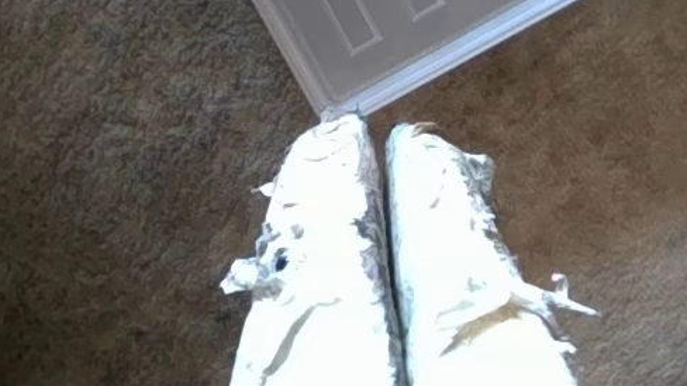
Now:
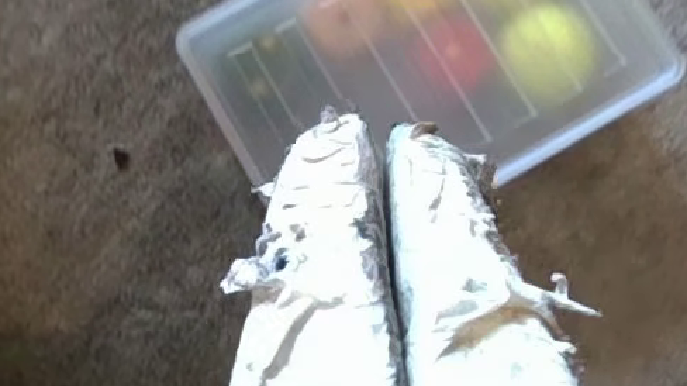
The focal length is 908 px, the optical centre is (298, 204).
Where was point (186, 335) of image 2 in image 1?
[172, 157]
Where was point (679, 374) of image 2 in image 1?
out of view
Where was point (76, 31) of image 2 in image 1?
out of view
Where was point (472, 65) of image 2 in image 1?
out of view
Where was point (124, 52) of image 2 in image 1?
out of view
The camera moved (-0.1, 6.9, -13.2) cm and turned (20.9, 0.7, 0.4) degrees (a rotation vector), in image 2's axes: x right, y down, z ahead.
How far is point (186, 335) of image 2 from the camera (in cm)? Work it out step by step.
In image 1: (172, 157)
Lens distortion: small
Corrected for the turn = (172, 157) rotated by (-20.9, -0.7, -0.4) degrees = (155, 499)
Parallax in y = 499 - 335 = 164 px
Pixels from centre = 499 - 204 = 295 px
Depth = (focal length * move down - pixels from centre * move ahead) / parallax = (908 * 6.9 - 295 * (-13.2)) / 164 = (6265.2 - (-3894)) / 164 = 10159.2 / 164 = 61.9 cm
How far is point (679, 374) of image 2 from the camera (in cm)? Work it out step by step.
In image 1: out of view, so can't triangulate
Depth ≈ 61.3 cm
